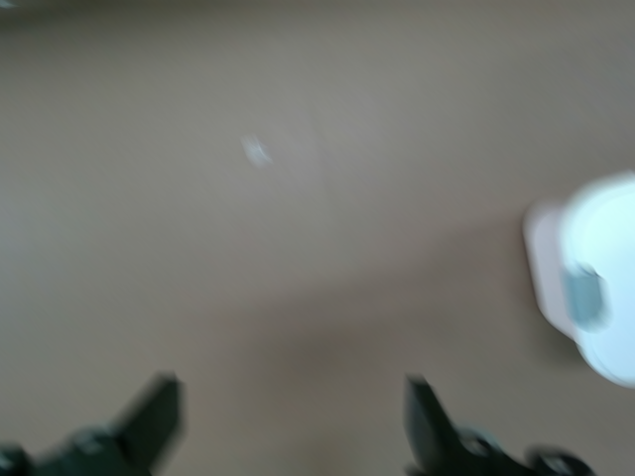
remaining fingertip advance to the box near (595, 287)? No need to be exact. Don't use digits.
twenty-seven centimetres
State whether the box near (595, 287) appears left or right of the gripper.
right
